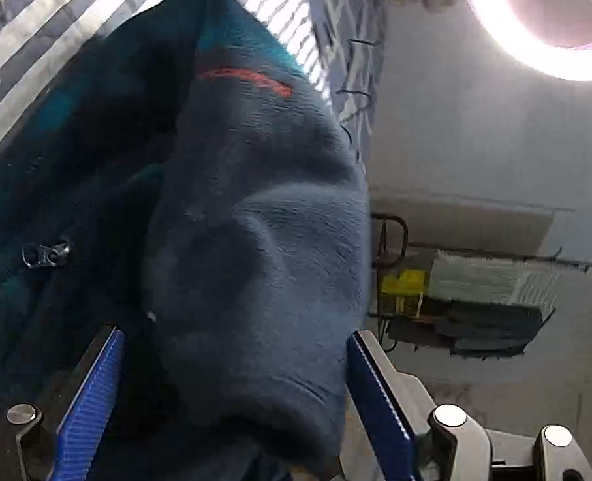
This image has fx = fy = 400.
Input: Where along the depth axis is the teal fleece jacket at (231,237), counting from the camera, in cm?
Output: I'd estimate 10.4 cm.
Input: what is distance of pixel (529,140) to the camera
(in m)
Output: I'd say 1.783 m.
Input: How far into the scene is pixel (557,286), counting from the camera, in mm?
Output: Close to 2059 mm.
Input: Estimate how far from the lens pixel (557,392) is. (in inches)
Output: It's about 124.8 in away.
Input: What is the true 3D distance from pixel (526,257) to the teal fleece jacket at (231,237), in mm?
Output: Estimated: 2310 mm.
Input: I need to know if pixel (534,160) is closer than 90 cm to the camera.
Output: nope
